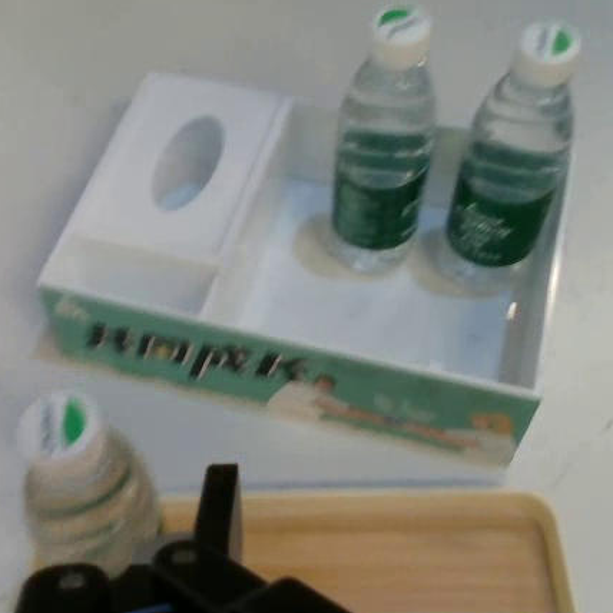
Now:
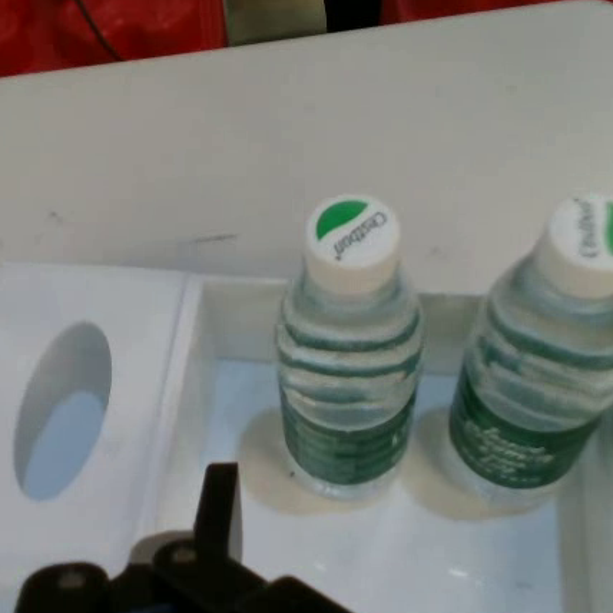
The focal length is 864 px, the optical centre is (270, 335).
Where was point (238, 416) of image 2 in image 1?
[298, 214]
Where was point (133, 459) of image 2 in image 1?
[231, 196]
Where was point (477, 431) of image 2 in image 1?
[461, 211]
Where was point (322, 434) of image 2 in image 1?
[358, 193]
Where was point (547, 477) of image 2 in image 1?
[506, 257]
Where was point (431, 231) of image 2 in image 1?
[461, 117]
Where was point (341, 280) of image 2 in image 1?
[389, 54]
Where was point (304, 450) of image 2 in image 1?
[343, 215]
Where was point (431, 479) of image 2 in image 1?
[429, 269]
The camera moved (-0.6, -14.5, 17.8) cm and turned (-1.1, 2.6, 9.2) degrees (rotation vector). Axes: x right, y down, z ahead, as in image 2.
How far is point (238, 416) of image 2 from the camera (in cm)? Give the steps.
Same point in image 1: (298, 214)
Lens distortion: small
Corrected for the turn = (298, 214) rotated by (1.1, -2.6, -9.2) degrees = (238, 197)
Shift in y = 197 - 416 = -219 px
Pixels from centre = 197 - 335 = -138 px
Depth = (focal length * move down - pixels from centre * move ahead) / shift = (864 * (-14.5) - (-138) * 17.8) / (-219) = (-12528 - (-2456.4)) / (-219) = -10071.6 / (-219) = 46.0 cm
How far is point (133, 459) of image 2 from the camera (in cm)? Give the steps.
Same point in image 1: (231, 196)
Lens distortion: small
Corrected for the turn = (231, 196) rotated by (1.1, -2.6, -9.2) degrees = (168, 190)
Shift in y = 190 - 459 = -269 px
Pixels from centre = 190 - 335 = -145 px
Depth = (focal length * move down - pixels from centre * move ahead) / shift = (864 * (-14.5) - (-145) * 17.8) / (-269) = (-12528 - (-2581)) / (-269) = -9947 / (-269) = 37.0 cm
